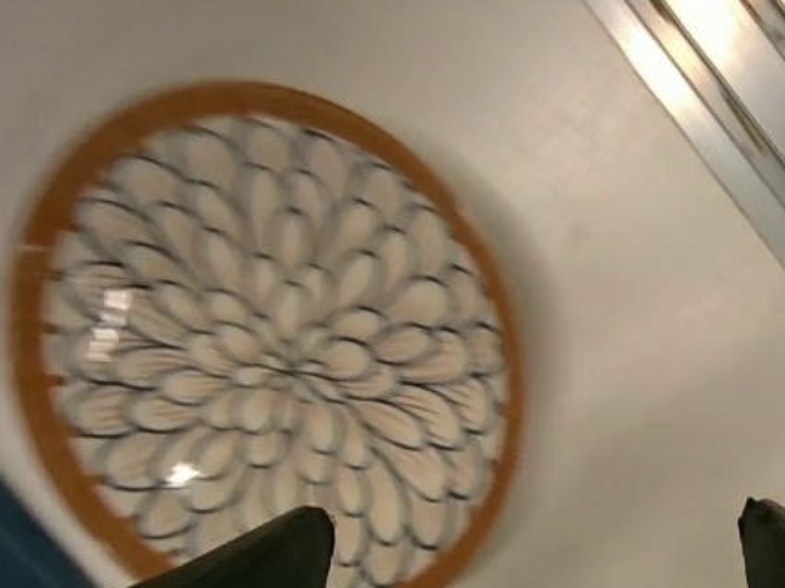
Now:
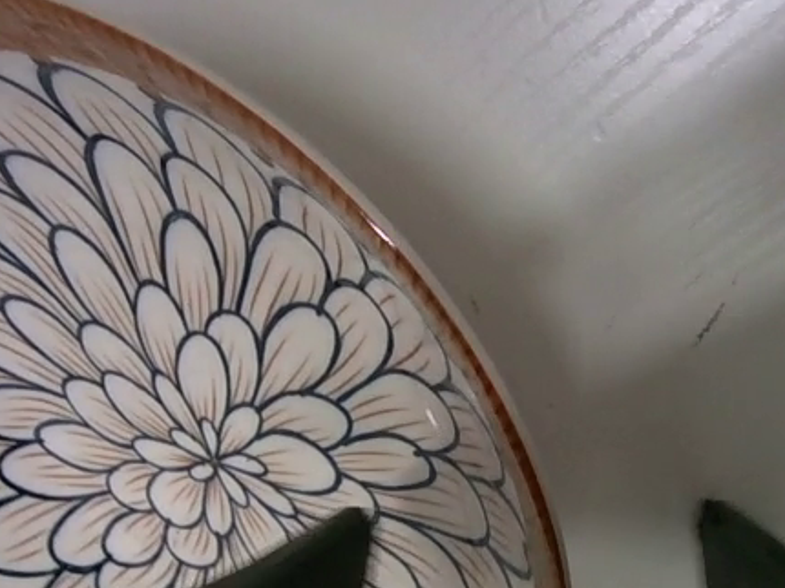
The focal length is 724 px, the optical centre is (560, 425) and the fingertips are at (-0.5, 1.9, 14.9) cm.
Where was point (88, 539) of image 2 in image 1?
[180, 460]
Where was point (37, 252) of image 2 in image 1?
[189, 247]
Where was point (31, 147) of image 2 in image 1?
[209, 179]
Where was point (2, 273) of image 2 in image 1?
[162, 264]
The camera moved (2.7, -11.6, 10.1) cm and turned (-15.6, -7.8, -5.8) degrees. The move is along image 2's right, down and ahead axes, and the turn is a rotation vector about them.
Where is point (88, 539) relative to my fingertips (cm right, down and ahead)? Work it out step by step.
Same point in image 1: (180, 460)
Lens distortion: small
With the camera's turn undone = (180, 460) rotated by (15.6, 7.8, 5.8) degrees = (297, 231)
Parallax in y = 231 - 539 = -308 px
Pixels from centre = 231 - 425 = -194 px
Depth = (focal length * move down - pixels from centre * move ahead) / parallax = (724 * (-11.6) - (-194) * 10.1) / (-308) = (-8398.4 - (-1959.4)) / (-308) = -6439 / (-308) = 20.9 cm
Right of the camera ≈ -13.8 cm
Down from the camera ≈ 3.3 cm
Offset = (right, down, depth) - fingertips = (-13.8, 3.3, 20.9) - (-0.5, 1.9, 14.9) = (-13.3, 1.4, 6.0) cm
Between the fingers? no
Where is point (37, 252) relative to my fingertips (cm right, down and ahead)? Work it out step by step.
Same point in image 1: (189, 247)
Lens distortion: small
With the camera's turn undone = (189, 247) rotated by (15.6, 7.8, 5.8) degrees = (302, 0)
Parallax in x = 302 - 37 = 265 px
Pixels from centre = 302 - 560 = -258 px
Depth = (focal length * move right - pixels from centre * move ahead) / parallax = (724 * 2.7 - (-258) * 10.1) / 265 = (1954.8 - (-2605.8)) / 265 = 4560.6 / 265 = 17.2 cm
Right of the camera ≈ -12.6 cm
Down from the camera ≈ -4.2 cm
Offset = (right, down, depth) - fingertips = (-12.6, -4.2, 17.2) - (-0.5, 1.9, 14.9) = (-12.1, -6.1, 2.3) cm
Between the fingers? no
